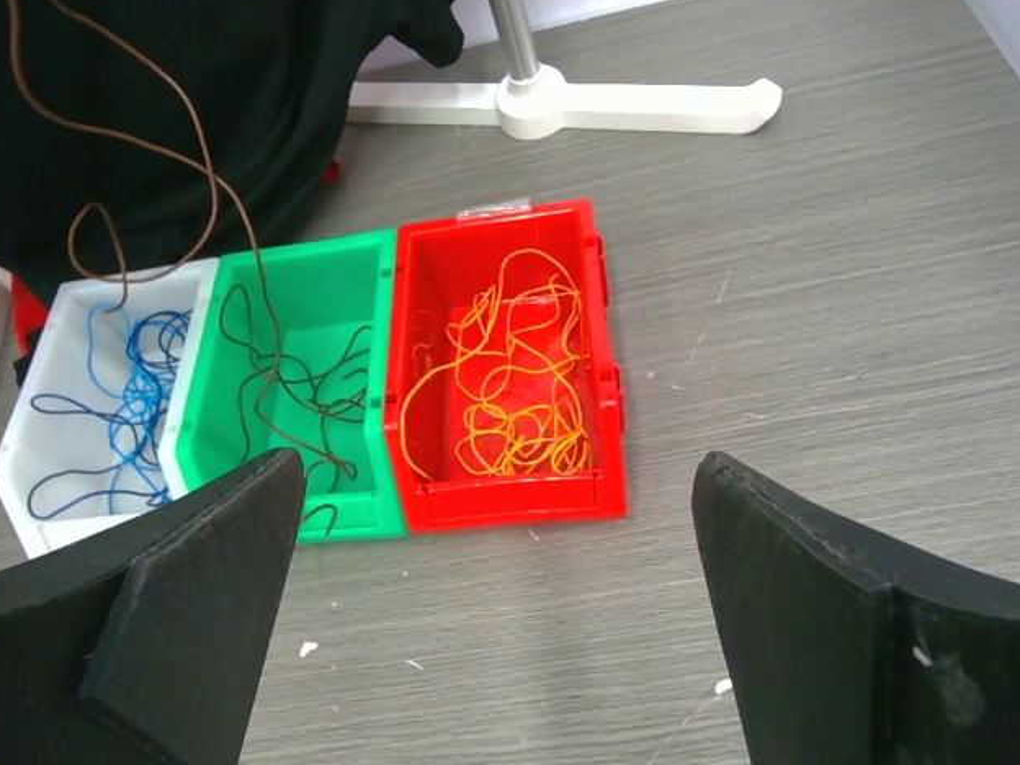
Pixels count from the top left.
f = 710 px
1. At a 16 cm opening, is the red plastic bin at [455, 249] too wide for the gripper fingers? Return a boolean.
False
2. Looking through the camera, how would the white bin at [54, 442] have to move, left/right, up/down and forward/back, to end up at the red plastic bin at [455, 249]? In cm, please. Count left and down and forward as positive.
[-25.3, -12.0, -0.3]
